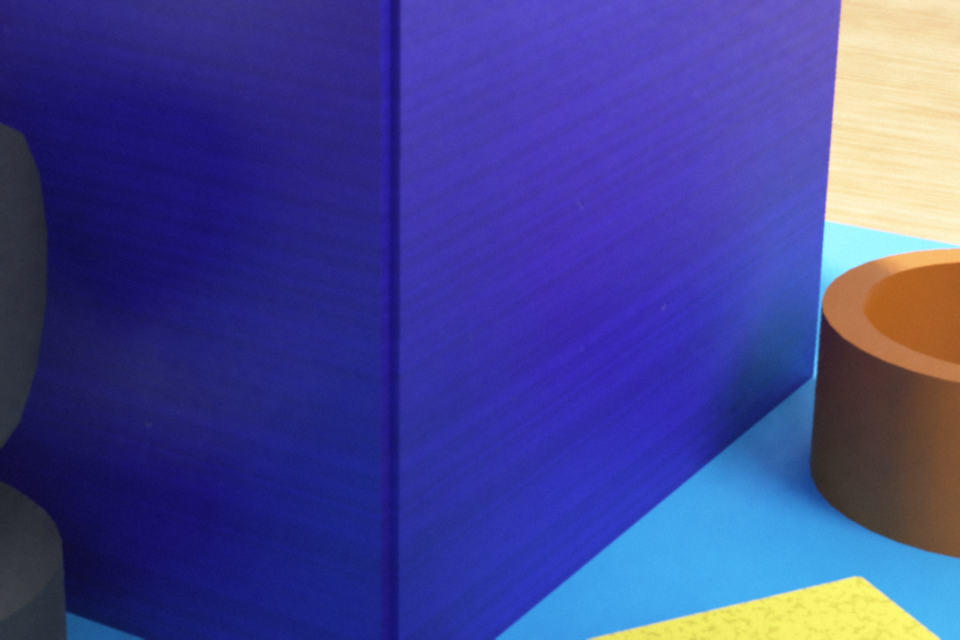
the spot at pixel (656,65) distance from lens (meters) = 0.583
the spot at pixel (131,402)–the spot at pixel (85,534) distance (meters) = 0.041
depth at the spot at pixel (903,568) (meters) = 0.611
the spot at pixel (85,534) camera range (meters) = 0.572
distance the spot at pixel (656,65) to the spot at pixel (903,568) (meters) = 0.141
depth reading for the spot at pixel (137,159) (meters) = 0.525
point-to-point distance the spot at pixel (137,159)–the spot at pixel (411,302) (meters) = 0.069
